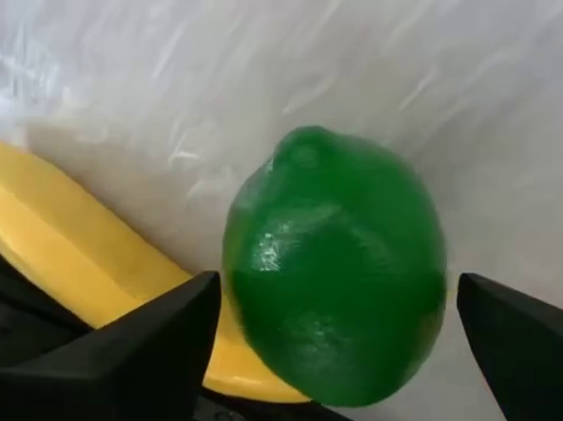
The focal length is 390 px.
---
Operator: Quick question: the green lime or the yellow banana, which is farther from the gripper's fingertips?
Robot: The yellow banana.
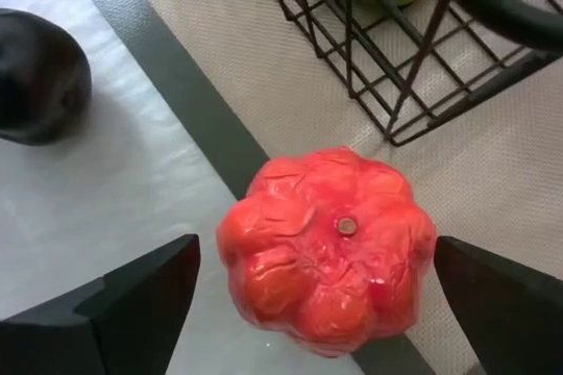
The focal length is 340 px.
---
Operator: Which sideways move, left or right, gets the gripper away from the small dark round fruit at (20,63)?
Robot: Right.
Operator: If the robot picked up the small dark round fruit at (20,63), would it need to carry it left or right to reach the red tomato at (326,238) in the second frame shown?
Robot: Right.
